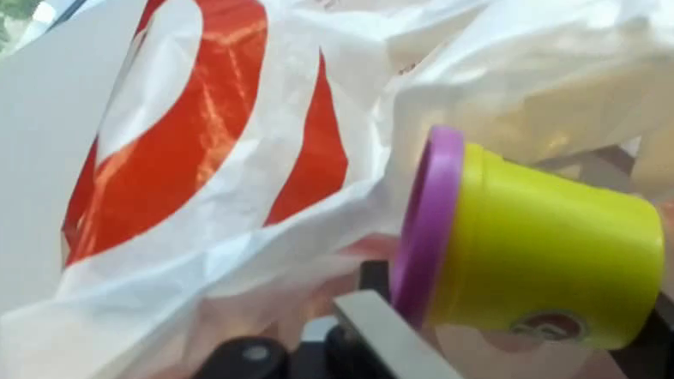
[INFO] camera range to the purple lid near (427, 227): 12.2 cm
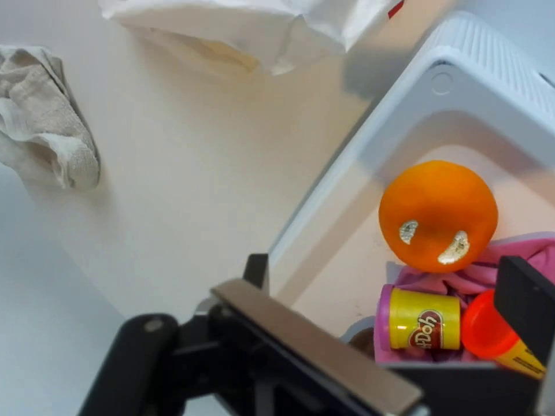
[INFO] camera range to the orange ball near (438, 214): 25.7 cm
